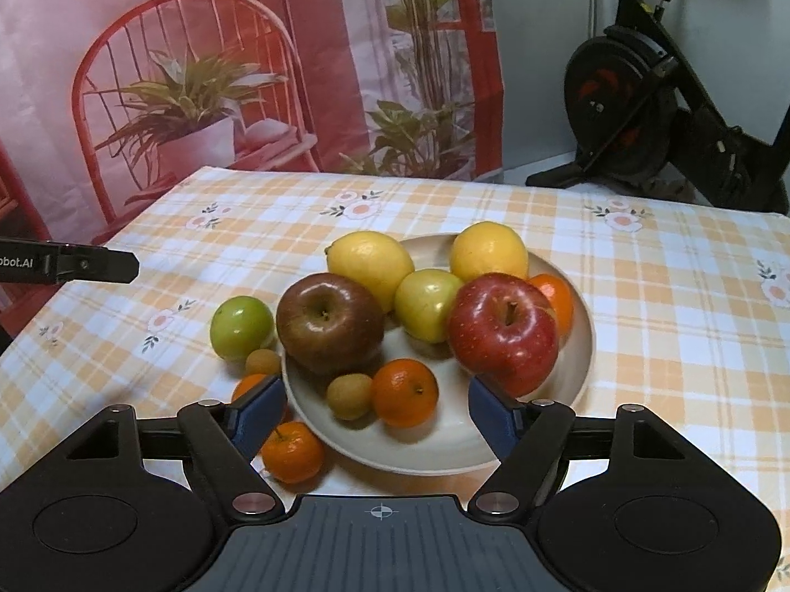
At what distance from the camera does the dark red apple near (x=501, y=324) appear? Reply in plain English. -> The camera sees the dark red apple near (x=501, y=324) at a depth of 7.9 inches.
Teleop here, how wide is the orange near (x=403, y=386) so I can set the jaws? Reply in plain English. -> Edge to edge, the orange near (x=403, y=386) spans 1.4 inches.
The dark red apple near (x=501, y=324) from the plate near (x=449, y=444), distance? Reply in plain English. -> Straight-line distance, the dark red apple near (x=501, y=324) to the plate near (x=449, y=444): 2.8 inches.
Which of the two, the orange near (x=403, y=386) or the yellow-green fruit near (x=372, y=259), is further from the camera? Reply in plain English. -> Between the yellow-green fruit near (x=372, y=259) and the orange near (x=403, y=386), the one that lies farther from the camera is the yellow-green fruit.
